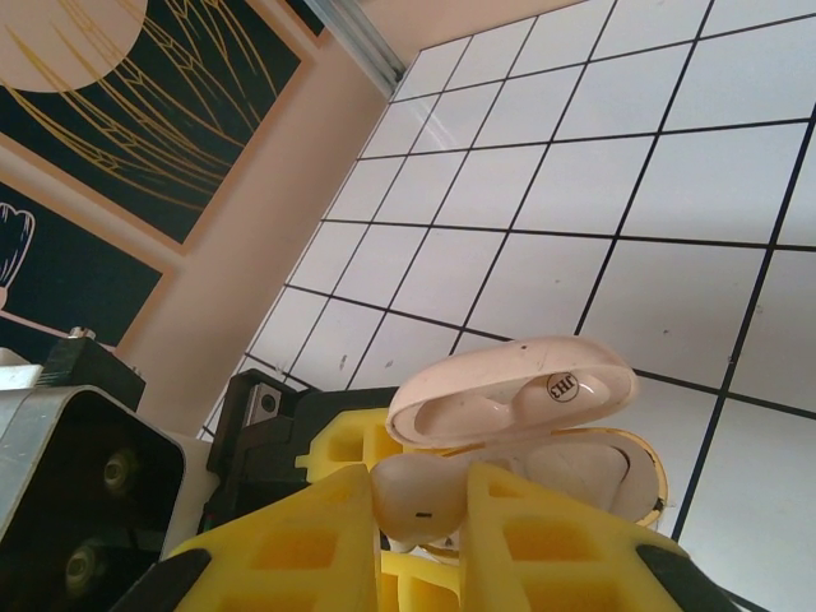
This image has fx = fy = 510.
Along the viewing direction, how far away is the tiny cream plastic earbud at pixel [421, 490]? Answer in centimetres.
about 8.5 centimetres
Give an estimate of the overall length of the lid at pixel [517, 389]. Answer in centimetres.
about 5.0 centimetres
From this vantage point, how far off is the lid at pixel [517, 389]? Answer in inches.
about 4.1 inches
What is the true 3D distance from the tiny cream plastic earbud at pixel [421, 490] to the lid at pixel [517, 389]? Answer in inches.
about 1.2 inches
